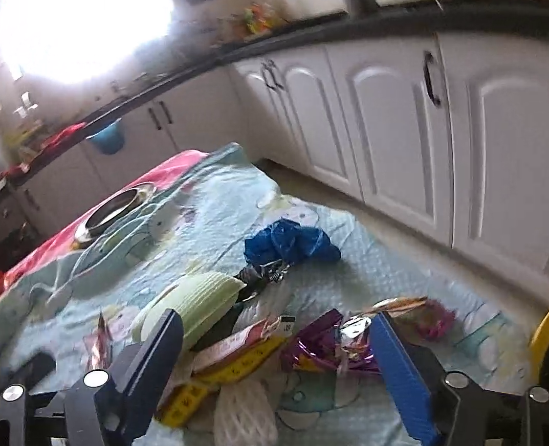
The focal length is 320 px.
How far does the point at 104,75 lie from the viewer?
164.6 cm

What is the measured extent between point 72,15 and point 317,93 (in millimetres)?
1774

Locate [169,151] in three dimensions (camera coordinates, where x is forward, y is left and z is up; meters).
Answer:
(1.505, 0.533, 0.368)

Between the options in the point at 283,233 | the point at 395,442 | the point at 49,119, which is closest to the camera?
the point at 395,442

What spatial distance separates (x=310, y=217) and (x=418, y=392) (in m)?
0.279

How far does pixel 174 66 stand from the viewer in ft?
5.861

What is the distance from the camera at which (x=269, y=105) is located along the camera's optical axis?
135.4cm

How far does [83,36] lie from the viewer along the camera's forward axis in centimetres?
148.1

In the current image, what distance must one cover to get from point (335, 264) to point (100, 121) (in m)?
1.449

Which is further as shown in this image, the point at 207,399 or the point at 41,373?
the point at 207,399

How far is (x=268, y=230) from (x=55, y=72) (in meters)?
2.081

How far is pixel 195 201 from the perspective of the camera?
47.2cm

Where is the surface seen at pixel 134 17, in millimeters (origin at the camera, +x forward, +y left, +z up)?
(1582, 908, 1353)

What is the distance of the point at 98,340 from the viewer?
270mm

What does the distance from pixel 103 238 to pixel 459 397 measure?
1.659 ft

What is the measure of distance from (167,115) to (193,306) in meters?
1.465

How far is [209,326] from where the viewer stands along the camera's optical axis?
19.4cm

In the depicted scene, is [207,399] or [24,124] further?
[24,124]

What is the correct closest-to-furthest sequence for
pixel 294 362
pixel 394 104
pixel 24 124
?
1. pixel 294 362
2. pixel 394 104
3. pixel 24 124

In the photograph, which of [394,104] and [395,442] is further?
[394,104]

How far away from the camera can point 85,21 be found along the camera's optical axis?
144.9 cm

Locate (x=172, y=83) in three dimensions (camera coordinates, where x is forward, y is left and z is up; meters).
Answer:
(1.400, 0.508, 0.701)

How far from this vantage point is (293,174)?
5.399 feet
